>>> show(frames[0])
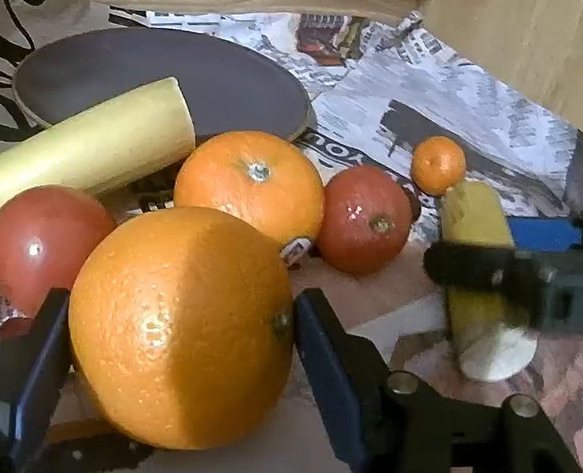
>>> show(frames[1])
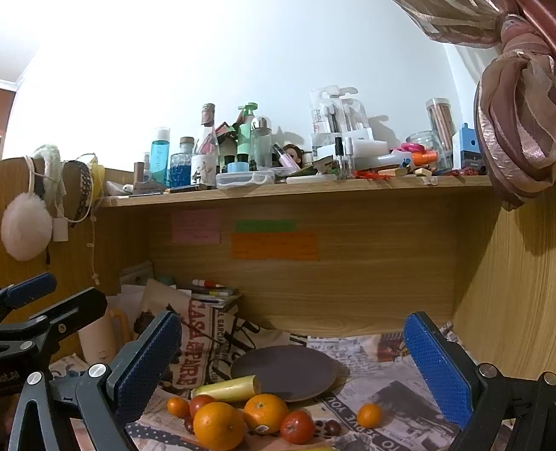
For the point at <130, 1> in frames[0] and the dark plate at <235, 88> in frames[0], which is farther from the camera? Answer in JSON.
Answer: {"estimate": "point at <130, 1> in frames[0]"}
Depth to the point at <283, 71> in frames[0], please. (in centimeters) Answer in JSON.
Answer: {"estimate_cm": 31.7}
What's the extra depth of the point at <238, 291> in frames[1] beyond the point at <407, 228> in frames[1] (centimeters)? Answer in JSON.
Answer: {"estimate_cm": 10.9}
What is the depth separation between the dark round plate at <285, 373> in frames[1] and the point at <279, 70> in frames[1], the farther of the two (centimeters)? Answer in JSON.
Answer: {"estimate_cm": 15.3}
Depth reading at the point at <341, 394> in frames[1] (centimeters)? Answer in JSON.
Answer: {"estimate_cm": 36.5}
